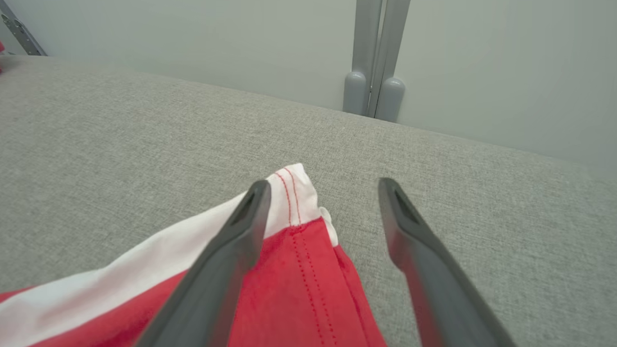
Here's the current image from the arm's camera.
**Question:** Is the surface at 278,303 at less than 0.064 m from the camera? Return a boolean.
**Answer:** False

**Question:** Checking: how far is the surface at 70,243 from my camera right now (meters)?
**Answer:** ~0.156 m.

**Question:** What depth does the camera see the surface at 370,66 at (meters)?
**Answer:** ~0.473 m.

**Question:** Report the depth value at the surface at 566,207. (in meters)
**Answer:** ~0.170 m.

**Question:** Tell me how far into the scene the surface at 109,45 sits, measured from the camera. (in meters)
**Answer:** ~0.686 m.

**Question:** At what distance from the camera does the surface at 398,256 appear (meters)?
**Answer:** ~0.084 m.

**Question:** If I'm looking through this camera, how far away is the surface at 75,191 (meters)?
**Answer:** ~0.181 m.

